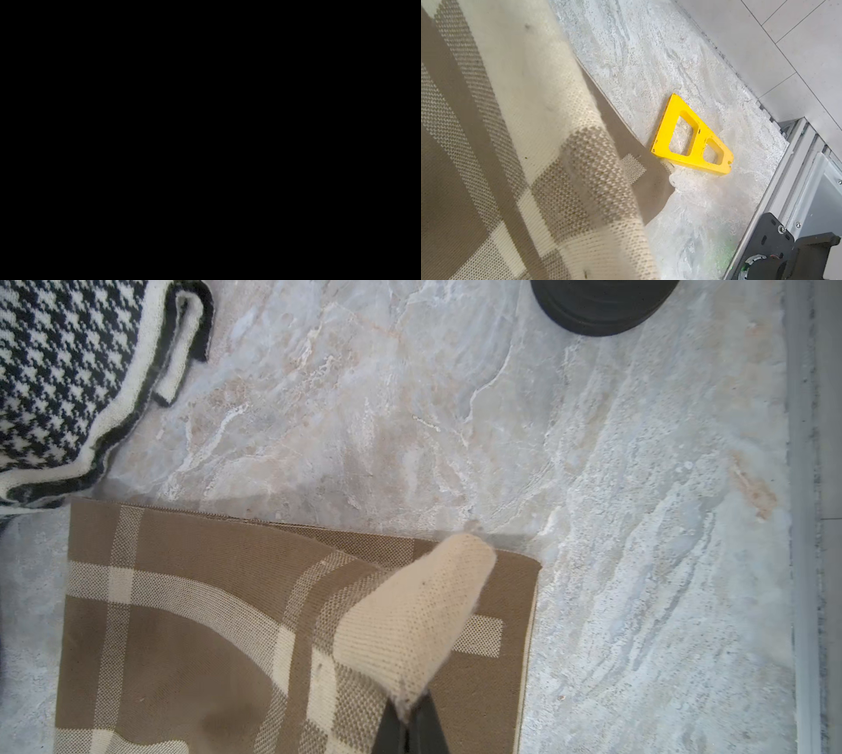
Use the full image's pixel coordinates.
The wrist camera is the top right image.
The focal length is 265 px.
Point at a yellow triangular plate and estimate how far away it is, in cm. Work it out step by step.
Pixel: (691, 142)
Edges: (659, 123), (729, 149)
Size in pixels = √((729 − 659)² + (149 − 123)²) = 75 px
True size ≈ 11.3 cm
Distance from the camera = focal length × true size / size in pixels = 265 × 11.3 / 75 = 39.9 cm
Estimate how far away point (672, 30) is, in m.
0.416
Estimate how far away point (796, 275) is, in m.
0.287
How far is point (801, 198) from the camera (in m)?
0.472
